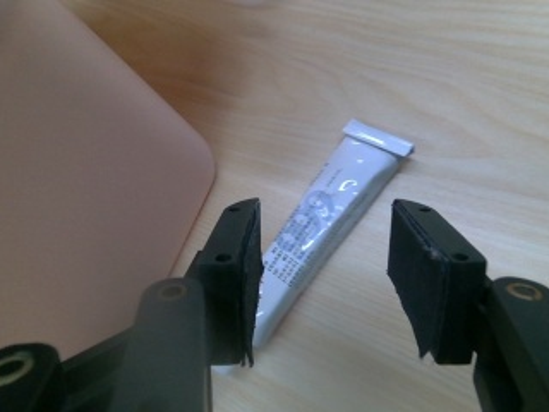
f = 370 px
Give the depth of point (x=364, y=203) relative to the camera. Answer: about 6.8 inches
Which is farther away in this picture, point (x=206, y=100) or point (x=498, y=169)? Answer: point (x=206, y=100)
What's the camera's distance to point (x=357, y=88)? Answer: about 7.7 inches
